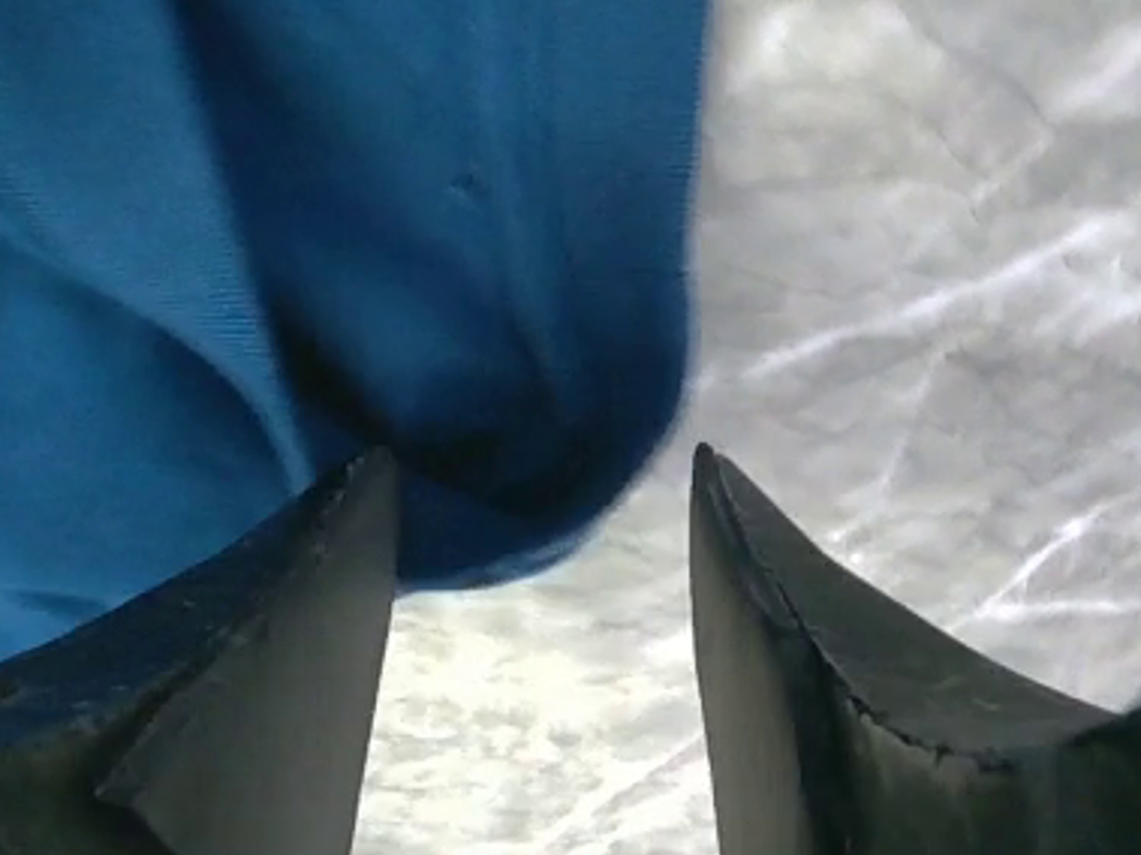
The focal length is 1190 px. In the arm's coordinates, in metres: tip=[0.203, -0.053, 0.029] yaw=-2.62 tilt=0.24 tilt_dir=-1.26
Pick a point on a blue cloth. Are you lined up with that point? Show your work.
Blue cloth: pixel (97, 155)
Spot straight below the gripper: (537, 407)
Offset right in the image ≈ -0.043 m
Offset up in the image ≈ 0.047 m
Image right, in the arm's axes = (cos(yaw), sin(yaw)) = (cos(-2.62), sin(-2.62)) = (-0.867, -0.498)
Image up, in the arm's axes = (-sin(yaw), cos(yaw)) = (0.498, -0.867)
Move = offset right · image right + offset up · image up = -0.043 · (-0.867, -0.498) + 0.047 · (0.498, -0.867) = (0.061, -0.019) m
New position = tip + move = (0.203, -0.053) + (0.061, -0.019) = (0.264, -0.072) m
Distance to move = √(0.061² + (-0.019)²) = 0.064 m
Lined up (within 0.02 m)? 0.064 ≥ 0.02, so no
